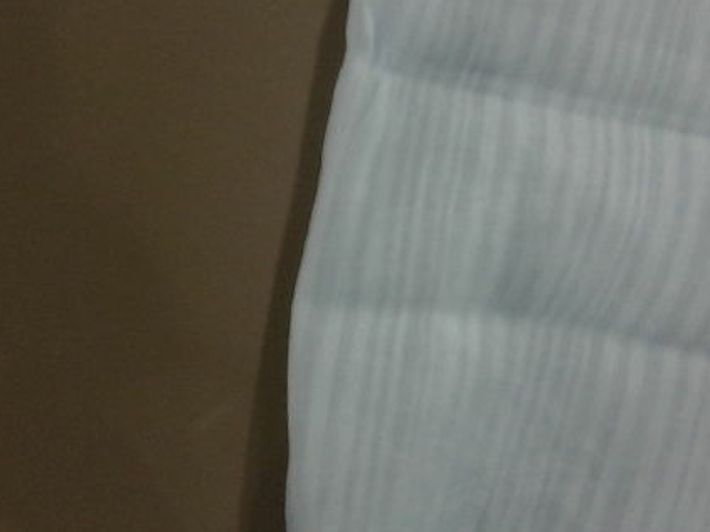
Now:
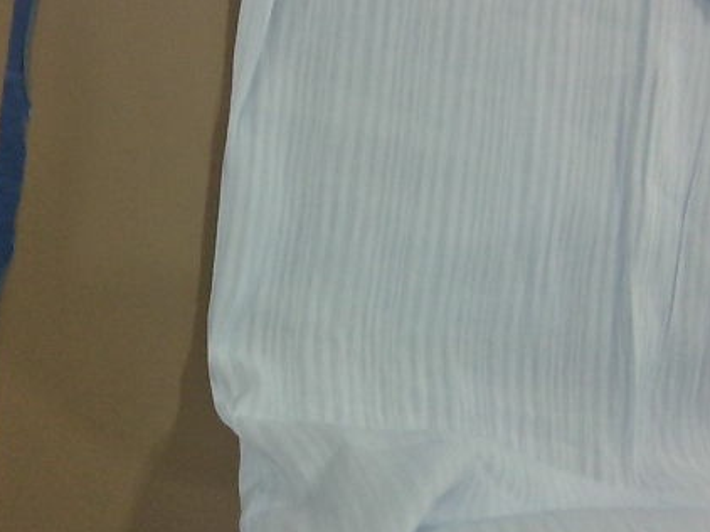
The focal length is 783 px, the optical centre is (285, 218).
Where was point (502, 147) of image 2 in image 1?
out of view
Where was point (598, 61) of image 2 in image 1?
out of view
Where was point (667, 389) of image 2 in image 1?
out of view
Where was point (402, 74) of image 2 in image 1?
out of view
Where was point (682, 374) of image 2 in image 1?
out of view
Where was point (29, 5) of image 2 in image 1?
out of view
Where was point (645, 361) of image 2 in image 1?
out of view
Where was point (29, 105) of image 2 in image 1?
out of view
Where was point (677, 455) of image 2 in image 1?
out of view
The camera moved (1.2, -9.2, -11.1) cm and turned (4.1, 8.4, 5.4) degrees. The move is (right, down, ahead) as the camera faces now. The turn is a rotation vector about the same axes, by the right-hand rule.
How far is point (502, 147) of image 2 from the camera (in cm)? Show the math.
Match in image 1: out of view, so can't triangulate
Estimated depth ≈ 27.7 cm
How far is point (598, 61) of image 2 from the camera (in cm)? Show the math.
Match in image 1: out of view, so can't triangulate
Estimated depth ≈ 28.4 cm
